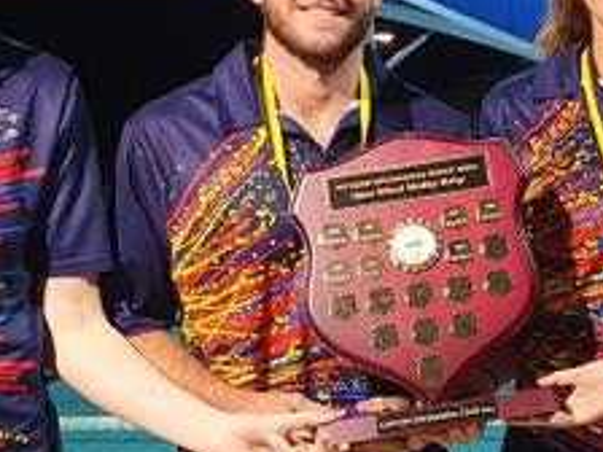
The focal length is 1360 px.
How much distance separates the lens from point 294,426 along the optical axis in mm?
1436

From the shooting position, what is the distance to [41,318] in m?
1.61

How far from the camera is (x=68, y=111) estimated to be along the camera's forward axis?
5.31 feet

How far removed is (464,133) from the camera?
169 cm

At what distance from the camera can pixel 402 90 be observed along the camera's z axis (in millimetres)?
1711

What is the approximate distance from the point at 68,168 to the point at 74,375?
0.24 m

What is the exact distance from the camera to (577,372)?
145 cm

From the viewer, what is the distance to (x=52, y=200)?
160 cm

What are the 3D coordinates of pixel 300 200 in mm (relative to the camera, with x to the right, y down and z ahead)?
(0, -27, 1466)

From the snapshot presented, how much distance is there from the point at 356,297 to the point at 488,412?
19 cm

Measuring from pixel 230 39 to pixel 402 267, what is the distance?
581 inches

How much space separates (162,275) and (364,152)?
14.5 inches

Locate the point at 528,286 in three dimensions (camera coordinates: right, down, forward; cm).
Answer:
(24, 6, 143)

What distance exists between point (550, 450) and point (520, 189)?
14.5 inches

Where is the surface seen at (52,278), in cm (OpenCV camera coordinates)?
(-28, 6, 161)

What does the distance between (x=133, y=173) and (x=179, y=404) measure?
1.07 ft

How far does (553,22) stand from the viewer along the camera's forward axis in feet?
5.99

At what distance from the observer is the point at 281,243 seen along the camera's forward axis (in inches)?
64.3
